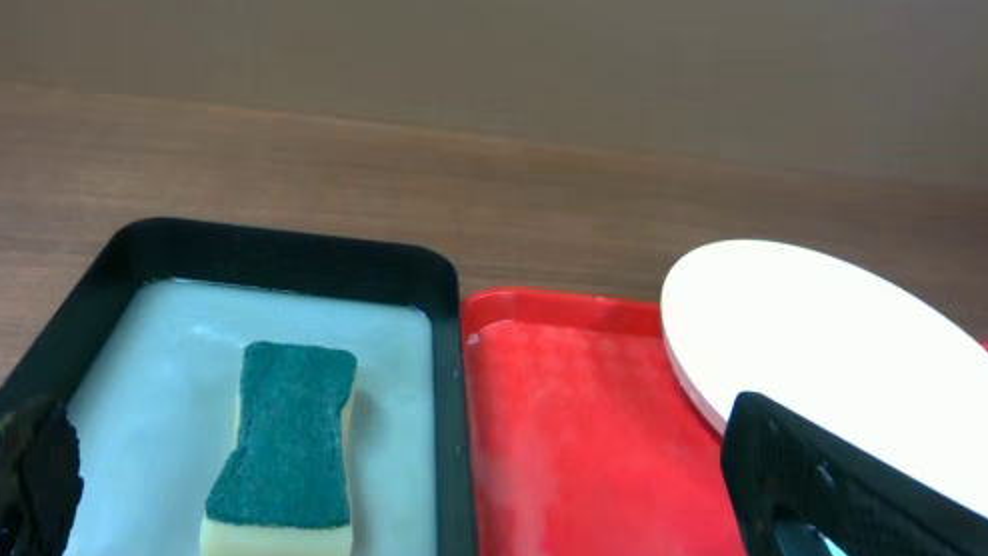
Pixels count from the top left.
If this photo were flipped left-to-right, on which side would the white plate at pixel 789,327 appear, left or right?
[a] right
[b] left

[b]

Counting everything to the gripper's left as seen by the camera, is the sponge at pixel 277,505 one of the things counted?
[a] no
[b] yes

[b]

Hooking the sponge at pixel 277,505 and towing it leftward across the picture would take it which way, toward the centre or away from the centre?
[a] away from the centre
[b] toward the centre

[a]

